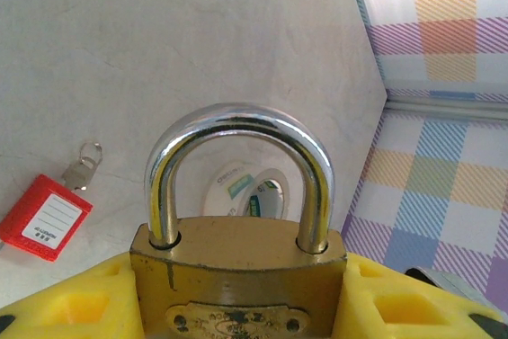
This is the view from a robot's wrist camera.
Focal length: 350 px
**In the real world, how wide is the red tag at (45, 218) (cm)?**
about 4.2 cm

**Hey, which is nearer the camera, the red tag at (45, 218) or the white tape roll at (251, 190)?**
the red tag

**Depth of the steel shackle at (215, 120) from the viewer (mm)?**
about 73 mm

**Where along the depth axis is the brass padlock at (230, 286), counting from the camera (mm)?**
about 74 mm

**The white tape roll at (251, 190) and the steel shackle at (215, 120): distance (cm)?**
about 28.6 cm

